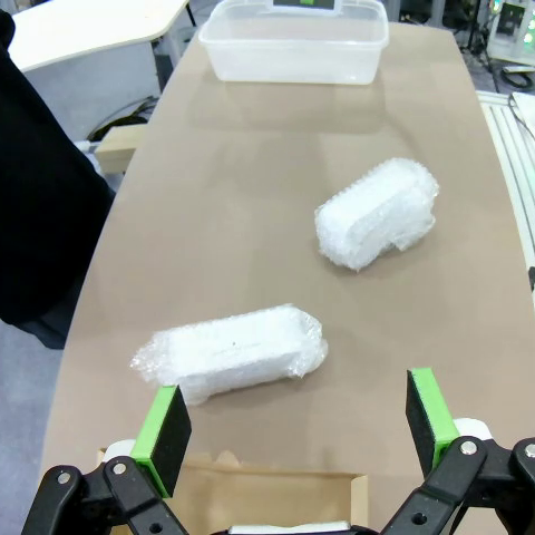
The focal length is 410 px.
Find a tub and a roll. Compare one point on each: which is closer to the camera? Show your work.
Tub: pixel (293, 42), depth ≈ 58.4 cm
Roll: pixel (232, 352), depth ≈ 37.2 cm
Compare the depths: 37.2 < 58.4
Closer to the camera: roll
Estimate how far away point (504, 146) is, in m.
0.78
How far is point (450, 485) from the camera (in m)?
0.09
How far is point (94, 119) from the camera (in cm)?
212.0
